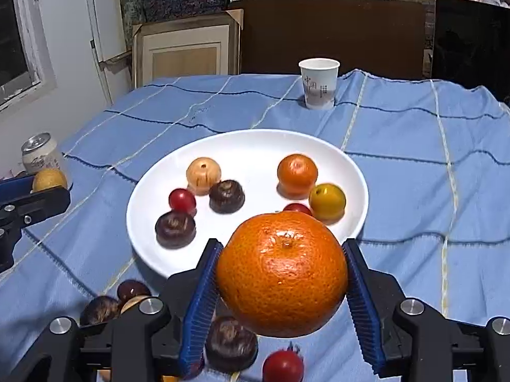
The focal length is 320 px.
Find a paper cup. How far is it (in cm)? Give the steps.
Position in the image: (320, 72)
Edge pixels: (302, 83), (336, 83)
Span in the image = 336 - 302 = 34 px
Actual span ≈ 6.0 cm
Distance from the camera = focal length · actual span / span in the image = 320 · 6.0 / 34 = 56.5 cm
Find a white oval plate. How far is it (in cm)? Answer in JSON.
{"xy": [248, 156], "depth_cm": 41.9}
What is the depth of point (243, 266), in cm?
10.0
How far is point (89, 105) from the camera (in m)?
1.392
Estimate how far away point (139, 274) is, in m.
0.281
